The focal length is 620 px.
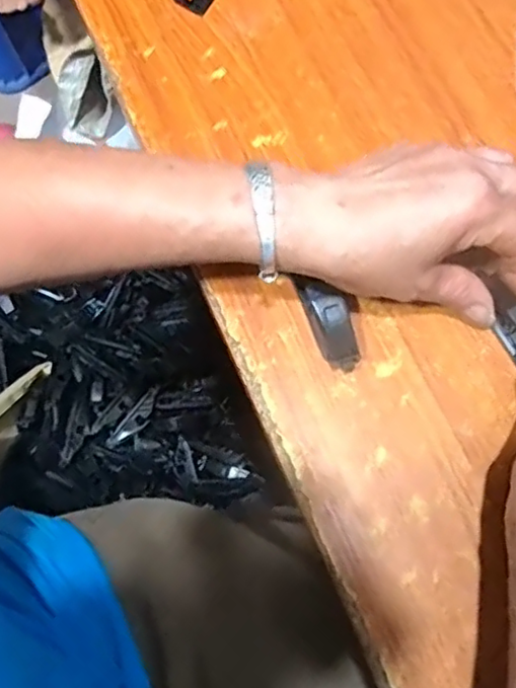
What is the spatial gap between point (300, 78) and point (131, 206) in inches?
7.14

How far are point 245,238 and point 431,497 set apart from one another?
162mm

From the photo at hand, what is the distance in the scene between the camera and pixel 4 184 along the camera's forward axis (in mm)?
274

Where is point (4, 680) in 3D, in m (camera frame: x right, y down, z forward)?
(-0.102, 0.136, 0.254)

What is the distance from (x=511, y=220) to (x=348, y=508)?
6.37 inches

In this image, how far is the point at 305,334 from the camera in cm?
34.9

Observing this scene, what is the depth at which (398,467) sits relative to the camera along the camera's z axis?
32.8 centimetres

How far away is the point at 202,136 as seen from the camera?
0.383m

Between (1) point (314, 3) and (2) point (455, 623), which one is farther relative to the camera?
(1) point (314, 3)

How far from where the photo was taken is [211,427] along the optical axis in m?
0.719

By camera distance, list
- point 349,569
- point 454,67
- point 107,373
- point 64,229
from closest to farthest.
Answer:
point 64,229, point 349,569, point 454,67, point 107,373

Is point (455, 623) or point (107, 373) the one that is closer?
point (455, 623)

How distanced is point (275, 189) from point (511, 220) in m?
0.111

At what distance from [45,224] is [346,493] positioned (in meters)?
0.199

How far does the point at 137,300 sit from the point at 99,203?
0.454 m

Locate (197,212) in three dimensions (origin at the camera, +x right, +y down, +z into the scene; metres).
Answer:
(-0.028, -0.060, 0.281)

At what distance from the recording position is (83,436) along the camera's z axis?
26.71 inches

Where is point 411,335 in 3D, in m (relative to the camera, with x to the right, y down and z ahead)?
(0.085, -0.005, 0.347)

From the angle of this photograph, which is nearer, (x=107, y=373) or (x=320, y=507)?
(x=320, y=507)

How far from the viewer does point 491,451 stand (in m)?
0.328

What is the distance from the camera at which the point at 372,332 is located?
0.348m

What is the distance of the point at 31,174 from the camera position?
0.906ft

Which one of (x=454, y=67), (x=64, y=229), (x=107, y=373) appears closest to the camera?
(x=64, y=229)
